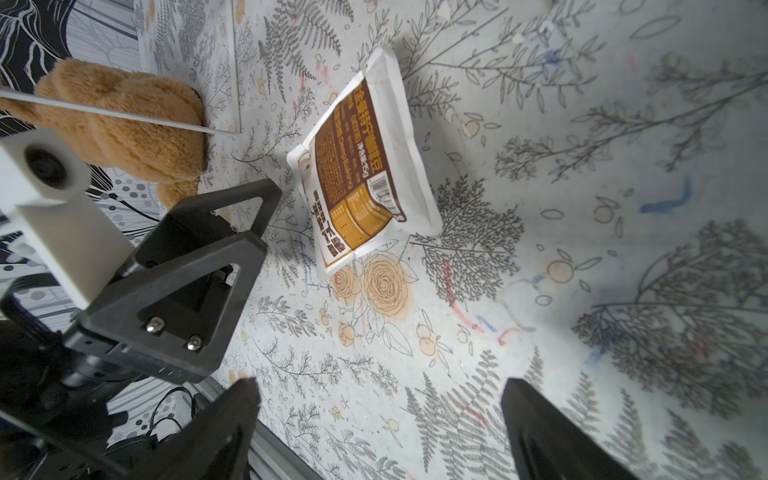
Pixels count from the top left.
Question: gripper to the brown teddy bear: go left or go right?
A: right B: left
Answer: B

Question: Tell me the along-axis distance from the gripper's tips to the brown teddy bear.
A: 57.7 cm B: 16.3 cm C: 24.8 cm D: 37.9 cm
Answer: C

